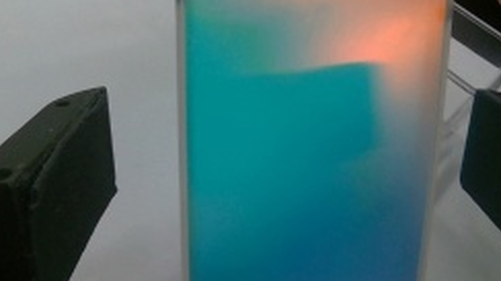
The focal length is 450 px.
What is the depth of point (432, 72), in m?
0.119
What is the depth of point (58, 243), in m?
0.073
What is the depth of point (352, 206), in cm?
12.5
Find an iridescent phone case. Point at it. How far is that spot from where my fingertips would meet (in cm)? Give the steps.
Where the fingertips would meet: at (282, 114), depth ~ 11.2 cm
Iridescent phone case: at (317, 33), depth ~ 11.3 cm
Ahead = object depth - fingertip depth = 11.3 - 11.2 = 0.1 cm
Right of the fingertips ~ 0.9 cm
Down from the fingertips ~ -2.1 cm
Distance = sqrt(ahead**2 + right**2 + down**2) = sqrt(0.1**2 + 0.9**2 + (-2.1)**2) = 2.3 cm
